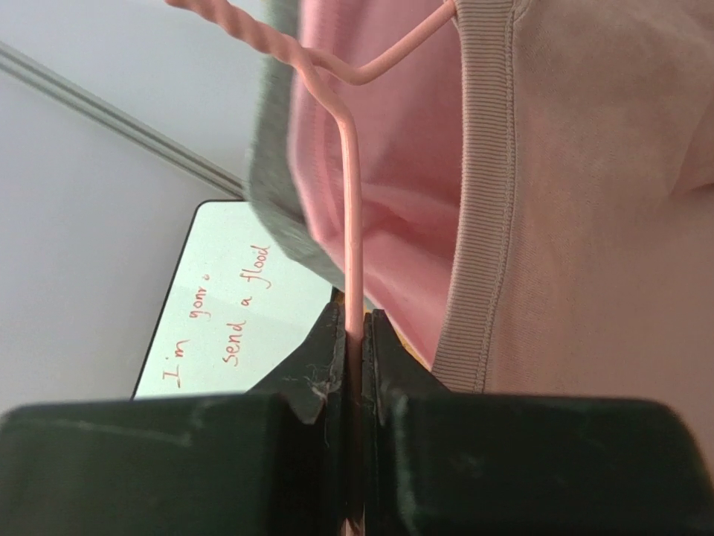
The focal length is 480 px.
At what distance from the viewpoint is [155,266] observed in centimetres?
87.6

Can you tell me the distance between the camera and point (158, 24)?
66.9 cm

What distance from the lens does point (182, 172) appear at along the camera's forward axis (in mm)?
948

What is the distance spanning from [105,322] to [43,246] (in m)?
0.154

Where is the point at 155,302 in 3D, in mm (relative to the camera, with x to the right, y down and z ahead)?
(-364, 62, 863)

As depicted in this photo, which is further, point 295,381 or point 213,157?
point 213,157

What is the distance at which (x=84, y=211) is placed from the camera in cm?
81.5

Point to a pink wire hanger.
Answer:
(348, 212)

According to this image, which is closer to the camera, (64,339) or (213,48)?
(213,48)

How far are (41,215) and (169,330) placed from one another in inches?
10.87

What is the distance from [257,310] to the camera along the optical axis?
0.778 meters

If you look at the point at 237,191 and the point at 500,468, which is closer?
the point at 500,468

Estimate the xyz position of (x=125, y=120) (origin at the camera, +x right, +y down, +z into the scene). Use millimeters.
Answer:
(-423, -269, 871)

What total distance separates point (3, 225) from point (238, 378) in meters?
0.434

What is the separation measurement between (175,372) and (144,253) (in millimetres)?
245

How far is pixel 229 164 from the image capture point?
3.158 feet

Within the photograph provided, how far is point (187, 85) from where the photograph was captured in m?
0.773

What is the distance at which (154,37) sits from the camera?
694mm
